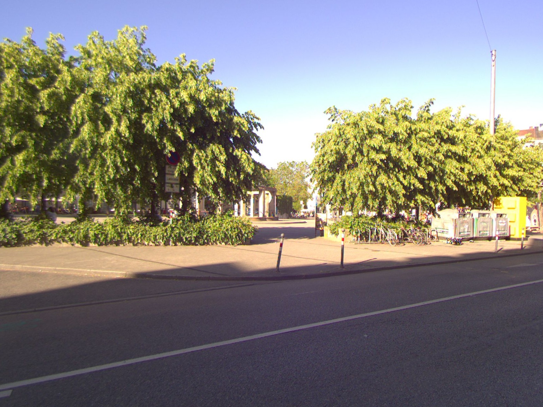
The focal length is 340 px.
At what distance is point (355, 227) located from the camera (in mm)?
15622

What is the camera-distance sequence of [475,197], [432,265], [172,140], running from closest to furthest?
[432,265] → [172,140] → [475,197]

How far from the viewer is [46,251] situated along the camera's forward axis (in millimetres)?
11031

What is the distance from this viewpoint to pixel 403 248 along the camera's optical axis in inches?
520

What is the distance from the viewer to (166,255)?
1080 centimetres

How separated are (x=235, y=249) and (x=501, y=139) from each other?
17445mm

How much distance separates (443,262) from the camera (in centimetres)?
1047

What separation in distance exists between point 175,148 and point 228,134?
2920 millimetres

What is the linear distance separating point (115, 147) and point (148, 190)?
8.19 feet

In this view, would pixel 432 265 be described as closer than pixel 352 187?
Yes

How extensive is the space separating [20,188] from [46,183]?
876 mm

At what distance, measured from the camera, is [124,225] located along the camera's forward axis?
44.3 ft

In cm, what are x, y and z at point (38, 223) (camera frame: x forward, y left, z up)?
(1295, 843, -70)

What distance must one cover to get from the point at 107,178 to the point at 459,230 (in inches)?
635

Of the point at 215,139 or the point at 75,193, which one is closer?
the point at 75,193

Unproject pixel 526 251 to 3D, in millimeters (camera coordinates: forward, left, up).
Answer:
(13079, -10430, -1909)

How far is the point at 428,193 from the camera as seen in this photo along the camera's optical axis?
18529 millimetres

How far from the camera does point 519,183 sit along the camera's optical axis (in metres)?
19.4

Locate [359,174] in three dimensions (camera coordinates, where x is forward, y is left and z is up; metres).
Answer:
(14.84, -3.96, 1.23)

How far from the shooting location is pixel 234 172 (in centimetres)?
1417

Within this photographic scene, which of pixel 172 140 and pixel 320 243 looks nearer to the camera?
pixel 172 140

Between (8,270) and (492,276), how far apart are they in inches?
460

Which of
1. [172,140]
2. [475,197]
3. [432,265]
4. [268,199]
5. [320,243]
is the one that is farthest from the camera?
[268,199]
